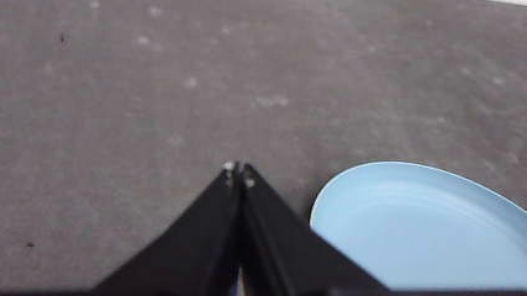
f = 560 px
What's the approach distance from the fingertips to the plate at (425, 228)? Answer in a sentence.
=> Along where the gripper points, the separation between its tips and the plate at (425, 228) is 22.3 cm.
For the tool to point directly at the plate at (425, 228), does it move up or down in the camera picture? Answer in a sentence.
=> Pointing the TCP at the plate at (425, 228) means moving it in the image down.
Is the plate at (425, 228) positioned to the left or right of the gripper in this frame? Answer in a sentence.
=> Compared with the jaws, the plate at (425, 228) is off to the right.
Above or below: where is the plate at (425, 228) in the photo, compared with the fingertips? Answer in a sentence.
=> In the photo, the plate at (425, 228) is below the fingertips.
